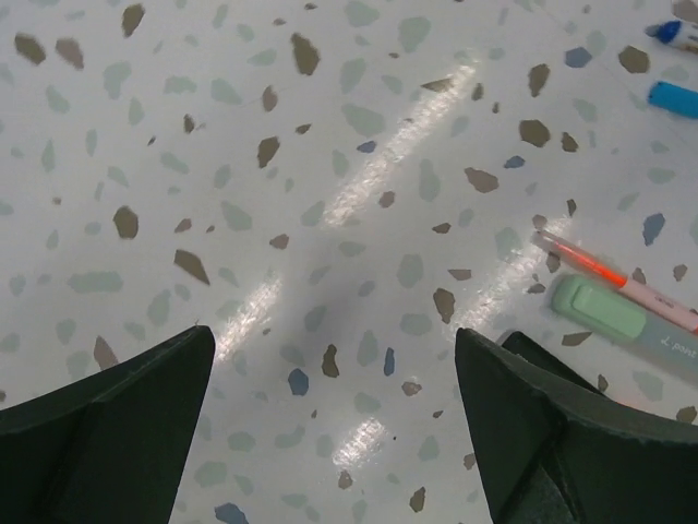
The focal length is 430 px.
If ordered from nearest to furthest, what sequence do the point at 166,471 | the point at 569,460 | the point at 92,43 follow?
the point at 569,460
the point at 166,471
the point at 92,43

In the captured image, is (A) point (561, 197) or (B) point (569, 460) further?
(A) point (561, 197)

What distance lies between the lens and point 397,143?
0.797ft

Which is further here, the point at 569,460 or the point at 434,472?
the point at 434,472

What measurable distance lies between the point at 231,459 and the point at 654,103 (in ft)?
1.050

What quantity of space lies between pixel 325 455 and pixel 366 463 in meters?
0.025

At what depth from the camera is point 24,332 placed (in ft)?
0.803

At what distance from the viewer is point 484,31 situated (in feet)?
0.792

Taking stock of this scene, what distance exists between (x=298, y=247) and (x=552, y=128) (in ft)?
0.530

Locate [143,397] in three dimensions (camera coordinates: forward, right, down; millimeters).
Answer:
(98, -49, 31)

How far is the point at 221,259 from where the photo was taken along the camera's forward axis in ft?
0.802

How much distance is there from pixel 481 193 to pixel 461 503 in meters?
0.182

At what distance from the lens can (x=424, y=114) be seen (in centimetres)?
24.3

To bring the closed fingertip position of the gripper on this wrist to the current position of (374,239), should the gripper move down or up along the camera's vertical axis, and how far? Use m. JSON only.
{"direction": "up", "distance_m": 0.039}

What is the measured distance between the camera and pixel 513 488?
0.309ft

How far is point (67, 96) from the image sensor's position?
24.1cm

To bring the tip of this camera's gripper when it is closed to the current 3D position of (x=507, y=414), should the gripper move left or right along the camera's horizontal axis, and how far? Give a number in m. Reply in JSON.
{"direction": "right", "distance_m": 0.043}

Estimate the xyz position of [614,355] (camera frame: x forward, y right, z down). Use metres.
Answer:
(0.247, 0.152, 0.053)

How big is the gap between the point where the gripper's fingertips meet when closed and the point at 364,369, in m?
0.106

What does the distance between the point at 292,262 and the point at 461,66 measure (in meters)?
0.148

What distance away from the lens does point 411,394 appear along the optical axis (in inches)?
9.74

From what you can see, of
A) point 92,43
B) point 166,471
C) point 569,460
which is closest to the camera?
point 569,460

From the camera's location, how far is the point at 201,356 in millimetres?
135

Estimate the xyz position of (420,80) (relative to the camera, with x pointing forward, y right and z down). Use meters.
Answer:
(0.242, 0.037, -0.106)

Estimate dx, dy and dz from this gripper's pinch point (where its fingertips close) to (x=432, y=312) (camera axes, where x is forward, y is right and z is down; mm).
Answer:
(98, 52, 3)

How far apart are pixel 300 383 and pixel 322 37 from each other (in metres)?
0.199
